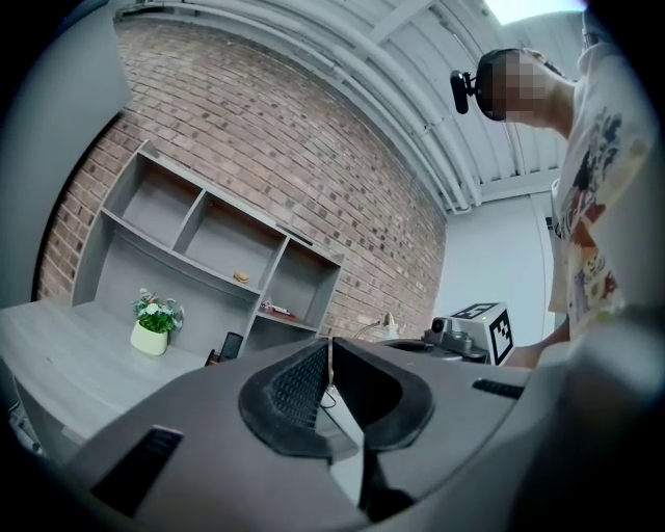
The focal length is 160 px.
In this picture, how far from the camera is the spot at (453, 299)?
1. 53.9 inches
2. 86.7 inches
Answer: 1.
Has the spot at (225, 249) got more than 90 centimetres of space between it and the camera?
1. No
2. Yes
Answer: 1.
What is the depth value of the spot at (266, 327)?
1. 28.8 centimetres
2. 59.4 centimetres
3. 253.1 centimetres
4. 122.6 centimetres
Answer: 2.
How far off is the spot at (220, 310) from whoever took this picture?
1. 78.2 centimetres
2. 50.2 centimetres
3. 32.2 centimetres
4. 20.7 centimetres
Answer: 2.
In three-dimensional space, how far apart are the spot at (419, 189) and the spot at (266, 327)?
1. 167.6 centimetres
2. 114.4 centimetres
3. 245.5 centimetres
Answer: 1.
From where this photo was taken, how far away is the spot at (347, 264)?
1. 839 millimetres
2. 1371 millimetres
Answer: 1.
